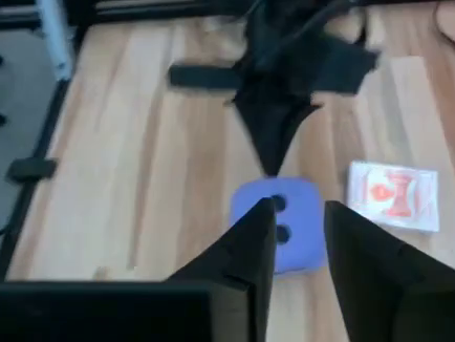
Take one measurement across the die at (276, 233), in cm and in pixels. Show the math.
True size ≈ 8.2 cm
Edges: (274, 178), (278, 274)
Apparent size = √((278 - 274)² + (274 - 178)²) = 96 px
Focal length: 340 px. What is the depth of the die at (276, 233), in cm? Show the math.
Depth = focal length · true size / apparent size = 340 · 8.2 / 96 = 29.0 cm
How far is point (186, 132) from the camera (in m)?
0.435
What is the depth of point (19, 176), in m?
0.413
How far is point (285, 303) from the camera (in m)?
0.335
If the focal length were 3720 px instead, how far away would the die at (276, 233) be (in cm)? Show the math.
Depth = focal length · true size / apparent size = 3720 · 8.2 / 96 = 317.7 cm
